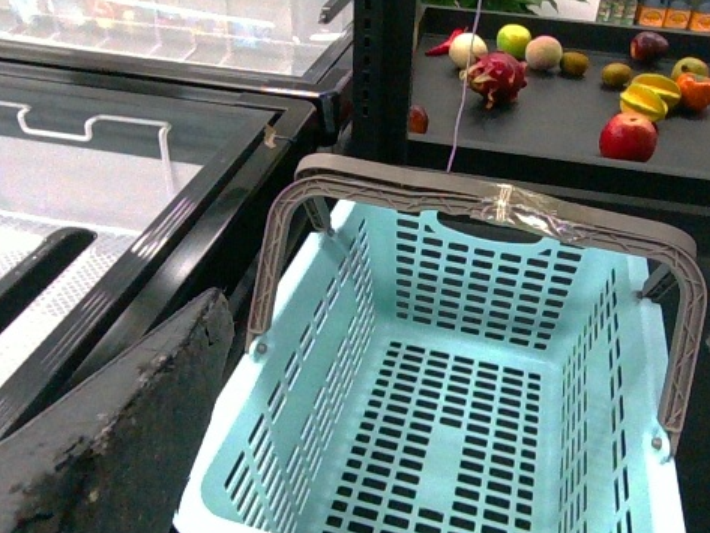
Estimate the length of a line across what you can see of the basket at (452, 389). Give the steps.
Actual span ~ 29.3 cm
Edges: (248, 350), (688, 386)
Span in pixels = sqrt((688 - 248)**2 + (386 - 350)**2) = 441 px
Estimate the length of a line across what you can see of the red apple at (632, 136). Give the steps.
Actual span ~ 9.5 cm
Edges: (601, 133), (656, 139)
Span in pixels = sqrt((656 - 601)**2 + (139 - 133)**2) = 55 px
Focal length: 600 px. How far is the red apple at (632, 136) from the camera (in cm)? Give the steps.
Depth = focal length * actual span / span in pixels = 600 * 9.5 / 55 = 103.6 cm
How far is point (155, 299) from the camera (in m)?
0.51
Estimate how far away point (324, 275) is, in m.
0.52
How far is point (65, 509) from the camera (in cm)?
6.1
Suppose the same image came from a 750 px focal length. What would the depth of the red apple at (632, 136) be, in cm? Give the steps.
Depth = focal length * actual span / span in pixels = 750 * 9.5 / 55 = 129.5 cm
